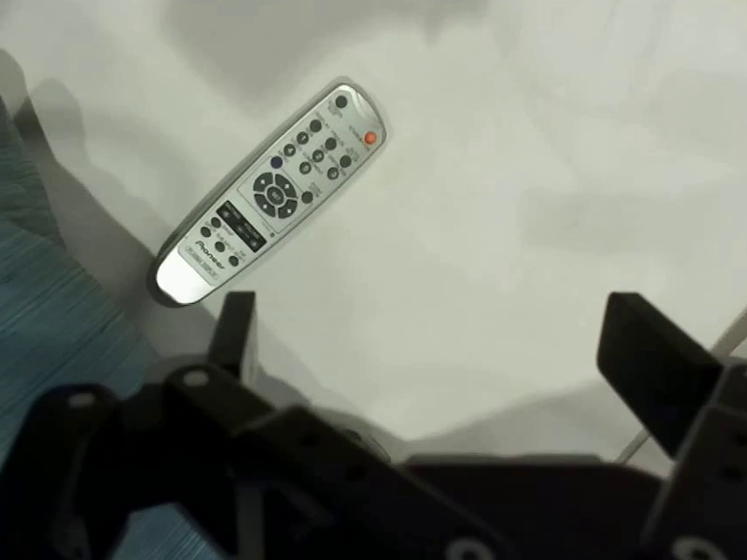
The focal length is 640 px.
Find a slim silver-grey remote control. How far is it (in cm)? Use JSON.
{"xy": [283, 184], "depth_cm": 37.4}
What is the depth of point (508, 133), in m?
0.40
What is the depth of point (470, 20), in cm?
38.3
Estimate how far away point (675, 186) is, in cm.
44.0
